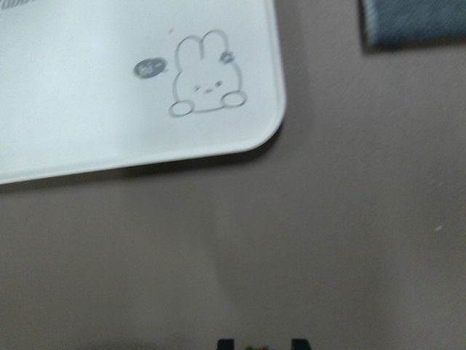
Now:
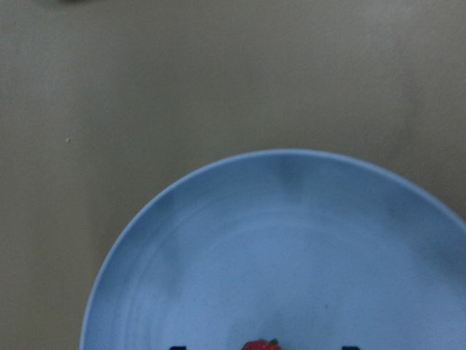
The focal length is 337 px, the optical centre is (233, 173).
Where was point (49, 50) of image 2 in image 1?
out of view
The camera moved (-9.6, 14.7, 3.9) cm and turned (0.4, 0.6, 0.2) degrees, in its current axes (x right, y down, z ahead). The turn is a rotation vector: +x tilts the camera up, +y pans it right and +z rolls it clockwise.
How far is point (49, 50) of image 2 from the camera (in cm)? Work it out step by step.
In image 1: out of view, so can't triangulate
Depth by eye ≈ 25.3 cm
